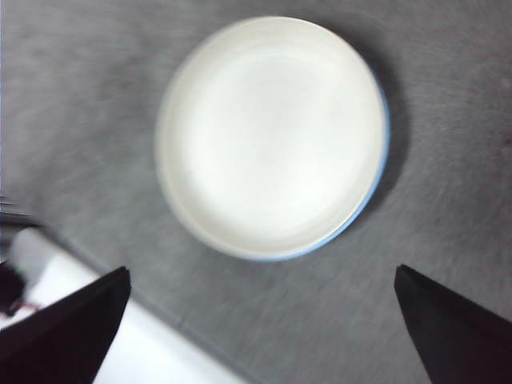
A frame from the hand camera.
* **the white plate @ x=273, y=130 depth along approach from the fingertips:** 217mm
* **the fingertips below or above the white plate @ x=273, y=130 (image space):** below
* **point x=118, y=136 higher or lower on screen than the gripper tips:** higher
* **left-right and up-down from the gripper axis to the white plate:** right: 9mm and up: 6mm
